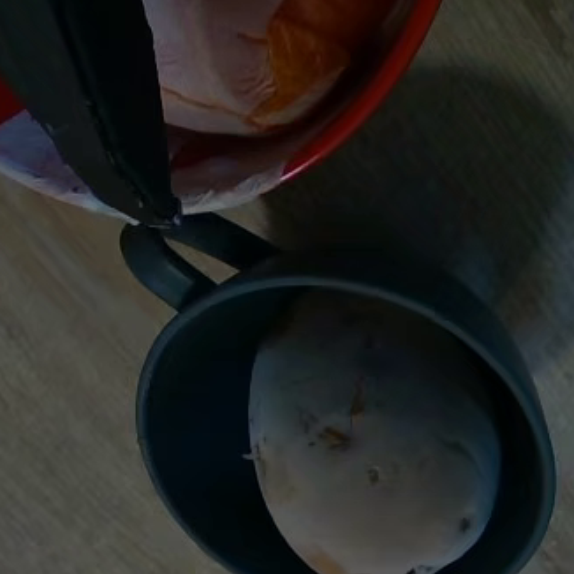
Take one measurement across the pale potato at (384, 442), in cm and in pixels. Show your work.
Real size ≈ 6.3 cm
Endpoints: (250, 442), (497, 442)
Apparent size = 497 − 250 = 247 px
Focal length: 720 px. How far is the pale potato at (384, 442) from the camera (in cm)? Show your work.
Depth = focal length × real size / apparent size = 720 × 6.3 / 247 = 18.4 cm
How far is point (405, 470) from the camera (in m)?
0.174
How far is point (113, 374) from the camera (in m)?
0.268
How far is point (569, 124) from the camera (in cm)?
19.3
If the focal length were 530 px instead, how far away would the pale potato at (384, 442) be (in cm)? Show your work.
Depth = focal length × real size / apparent size = 530 × 6.3 / 247 = 13.5 cm
